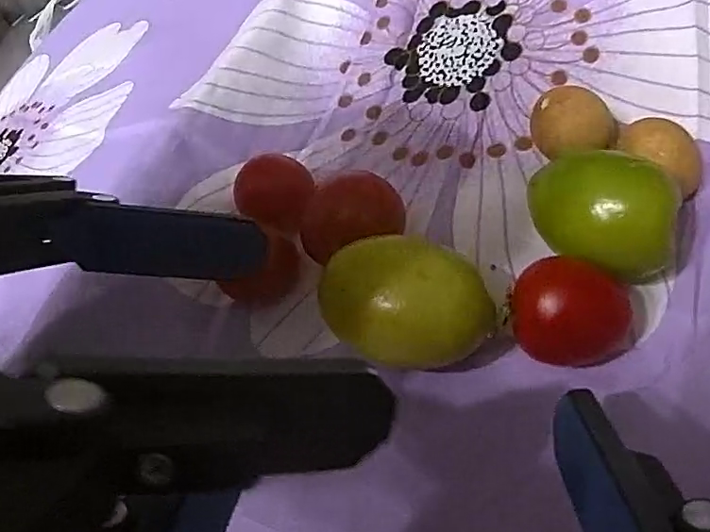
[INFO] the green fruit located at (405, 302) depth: 13.8 centimeters
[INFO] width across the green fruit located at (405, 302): 4.5 centimeters
